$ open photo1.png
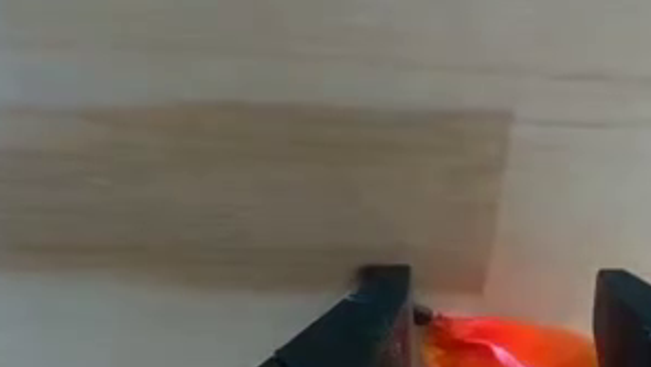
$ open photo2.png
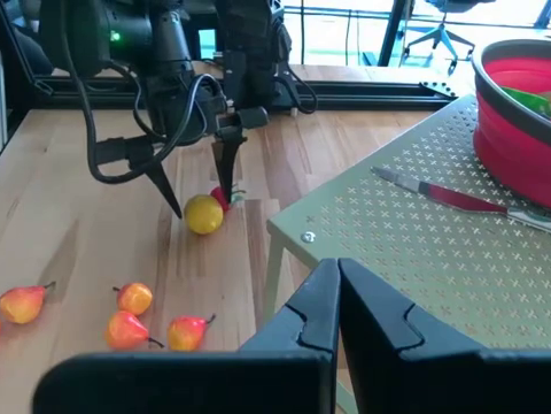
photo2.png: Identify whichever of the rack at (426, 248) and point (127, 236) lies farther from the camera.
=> Point (127, 236).
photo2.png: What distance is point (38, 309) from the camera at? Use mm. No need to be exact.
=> 356 millimeters.
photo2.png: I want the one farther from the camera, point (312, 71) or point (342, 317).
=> Point (312, 71).
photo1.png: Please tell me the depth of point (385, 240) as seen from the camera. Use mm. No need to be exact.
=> 107 millimeters.
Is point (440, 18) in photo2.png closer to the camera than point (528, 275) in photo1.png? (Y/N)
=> N.
